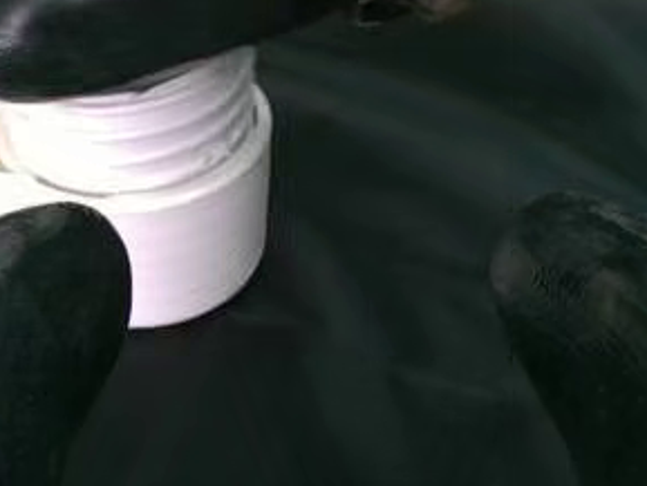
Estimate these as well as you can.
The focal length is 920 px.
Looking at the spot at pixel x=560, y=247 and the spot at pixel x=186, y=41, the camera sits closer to the spot at pixel x=560, y=247.
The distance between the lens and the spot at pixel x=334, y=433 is 0.197 metres.
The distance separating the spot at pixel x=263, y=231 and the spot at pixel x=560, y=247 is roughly 0.129 metres.
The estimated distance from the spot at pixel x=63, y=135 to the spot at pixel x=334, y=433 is 0.084 metres.
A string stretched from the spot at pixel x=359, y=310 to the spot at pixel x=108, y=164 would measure 0.077 metres.
